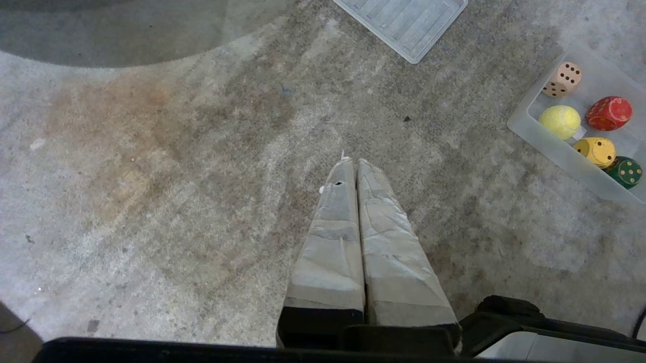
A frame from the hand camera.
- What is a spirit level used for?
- It is used to check whether a surface is perfectly horizontal or vertical.
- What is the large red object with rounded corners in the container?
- It is a red die.
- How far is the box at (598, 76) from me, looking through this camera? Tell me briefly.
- I'd estimate 60.3 cm.
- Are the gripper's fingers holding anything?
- No, nothing
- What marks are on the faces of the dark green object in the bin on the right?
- Light-coloured dots
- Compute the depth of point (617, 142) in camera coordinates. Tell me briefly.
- About 64.2 cm.
